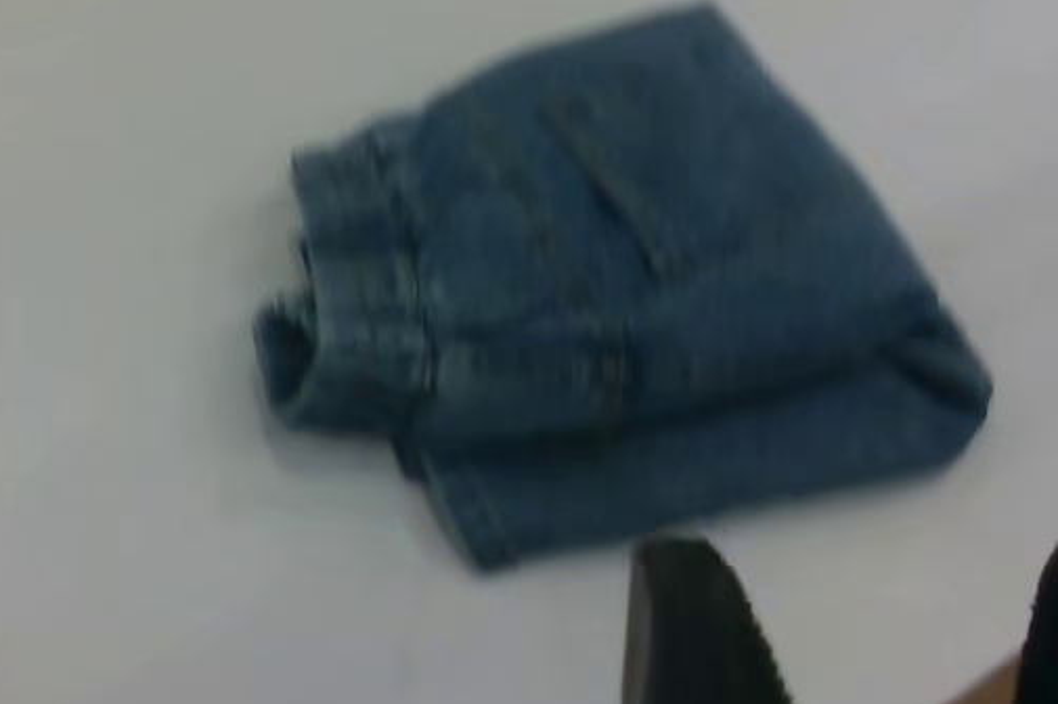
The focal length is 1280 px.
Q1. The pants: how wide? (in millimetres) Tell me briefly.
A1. That'd be about 270 millimetres.

